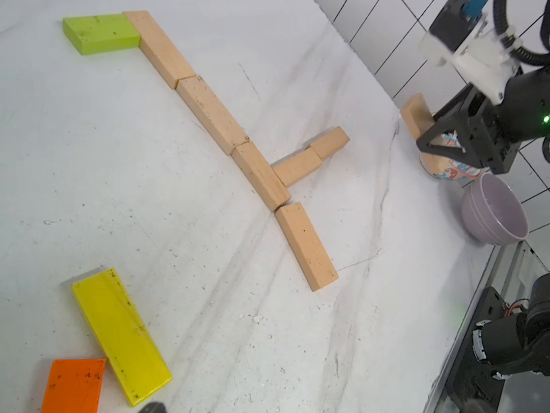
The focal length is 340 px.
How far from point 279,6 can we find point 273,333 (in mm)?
490

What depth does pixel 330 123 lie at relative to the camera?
494mm

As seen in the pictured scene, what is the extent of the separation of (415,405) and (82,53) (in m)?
0.468

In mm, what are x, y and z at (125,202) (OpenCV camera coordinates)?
(-125, -2, 305)

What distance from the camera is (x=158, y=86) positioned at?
38.1 cm

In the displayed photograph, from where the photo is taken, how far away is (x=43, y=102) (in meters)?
0.315

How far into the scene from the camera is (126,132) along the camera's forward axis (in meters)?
0.338

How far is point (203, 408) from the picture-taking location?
254 mm

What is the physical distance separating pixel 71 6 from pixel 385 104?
458mm

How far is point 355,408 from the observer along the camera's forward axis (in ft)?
1.002

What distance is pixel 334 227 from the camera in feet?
1.324

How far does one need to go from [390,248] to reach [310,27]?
38.2 cm

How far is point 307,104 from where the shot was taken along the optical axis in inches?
19.24

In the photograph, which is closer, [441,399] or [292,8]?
[441,399]

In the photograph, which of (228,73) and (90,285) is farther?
(228,73)

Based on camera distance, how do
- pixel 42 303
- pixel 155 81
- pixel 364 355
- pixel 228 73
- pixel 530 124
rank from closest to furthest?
pixel 42 303 → pixel 530 124 → pixel 364 355 → pixel 155 81 → pixel 228 73

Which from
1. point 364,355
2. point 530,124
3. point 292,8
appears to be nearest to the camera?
point 530,124

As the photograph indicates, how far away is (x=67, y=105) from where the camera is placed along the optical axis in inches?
12.74

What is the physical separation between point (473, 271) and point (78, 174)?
51.9 centimetres

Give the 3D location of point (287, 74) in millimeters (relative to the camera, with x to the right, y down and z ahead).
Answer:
(21, -176, 499)

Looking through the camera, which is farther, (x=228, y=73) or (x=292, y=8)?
(x=292, y=8)

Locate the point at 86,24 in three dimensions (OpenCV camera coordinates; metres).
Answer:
(-0.178, -0.163, 0.357)

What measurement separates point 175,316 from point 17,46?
10.32 inches
